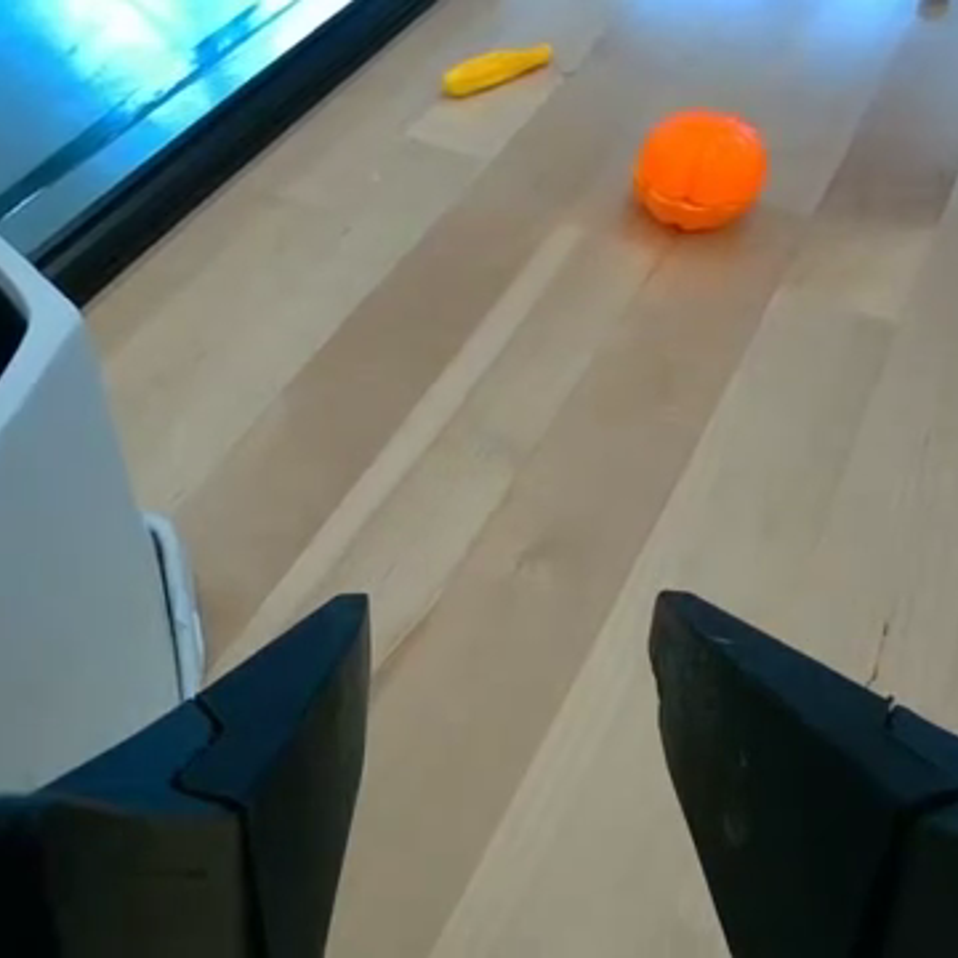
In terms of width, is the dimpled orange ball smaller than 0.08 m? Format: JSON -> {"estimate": true}
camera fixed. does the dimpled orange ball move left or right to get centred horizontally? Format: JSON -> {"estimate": "left"}
